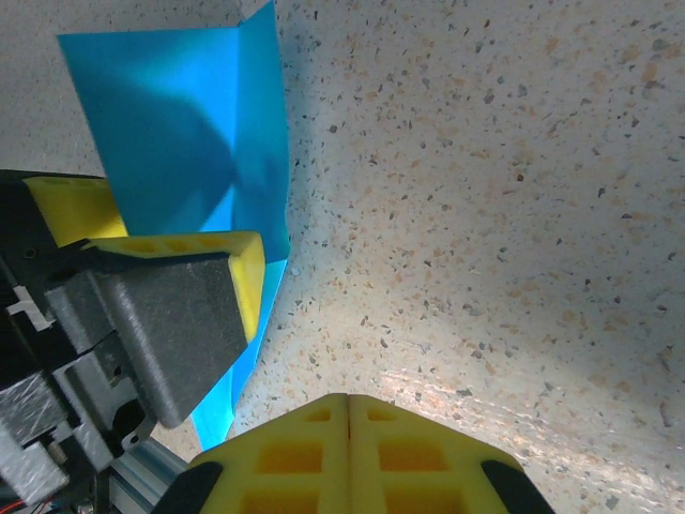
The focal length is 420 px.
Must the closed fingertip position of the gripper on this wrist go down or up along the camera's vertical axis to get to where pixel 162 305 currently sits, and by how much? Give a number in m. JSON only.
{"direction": "up", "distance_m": 0.022}

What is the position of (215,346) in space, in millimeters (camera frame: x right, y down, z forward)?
(-41, 27, 134)

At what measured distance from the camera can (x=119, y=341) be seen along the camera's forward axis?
0.375 ft

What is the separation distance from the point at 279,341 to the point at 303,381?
22 millimetres

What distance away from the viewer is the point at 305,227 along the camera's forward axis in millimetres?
182

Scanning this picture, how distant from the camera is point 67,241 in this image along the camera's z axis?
0.546 ft

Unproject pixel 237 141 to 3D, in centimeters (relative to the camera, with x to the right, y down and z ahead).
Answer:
(-4.9, -5.4, 19.0)

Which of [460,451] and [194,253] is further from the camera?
[194,253]

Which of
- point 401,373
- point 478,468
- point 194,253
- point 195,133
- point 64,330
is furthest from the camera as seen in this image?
point 195,133

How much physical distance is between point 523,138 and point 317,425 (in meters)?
0.102

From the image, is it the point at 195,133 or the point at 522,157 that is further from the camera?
the point at 195,133

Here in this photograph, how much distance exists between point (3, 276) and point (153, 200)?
0.194 feet

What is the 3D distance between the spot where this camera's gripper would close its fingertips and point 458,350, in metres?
0.061

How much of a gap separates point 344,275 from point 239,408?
101 millimetres

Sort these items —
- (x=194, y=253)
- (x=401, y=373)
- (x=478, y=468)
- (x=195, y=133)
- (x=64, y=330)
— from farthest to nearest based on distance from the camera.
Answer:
1. (x=195, y=133)
2. (x=401, y=373)
3. (x=194, y=253)
4. (x=64, y=330)
5. (x=478, y=468)

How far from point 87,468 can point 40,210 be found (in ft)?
0.320

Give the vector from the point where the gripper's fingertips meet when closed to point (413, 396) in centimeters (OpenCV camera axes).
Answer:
(2.4, 1.5, 6.0)

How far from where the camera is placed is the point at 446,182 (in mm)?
141

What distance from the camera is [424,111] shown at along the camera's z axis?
0.144 meters

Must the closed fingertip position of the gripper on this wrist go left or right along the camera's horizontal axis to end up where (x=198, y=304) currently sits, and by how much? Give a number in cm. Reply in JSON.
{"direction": "left", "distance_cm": 4.5}

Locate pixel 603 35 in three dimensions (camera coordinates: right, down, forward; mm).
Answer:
(70, -61, 111)

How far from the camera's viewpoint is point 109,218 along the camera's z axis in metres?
0.180

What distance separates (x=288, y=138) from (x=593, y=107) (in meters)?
0.117

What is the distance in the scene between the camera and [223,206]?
19.4 centimetres

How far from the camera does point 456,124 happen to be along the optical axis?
13.8 cm

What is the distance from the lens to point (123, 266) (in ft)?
0.351

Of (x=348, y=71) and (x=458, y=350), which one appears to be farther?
(x=348, y=71)
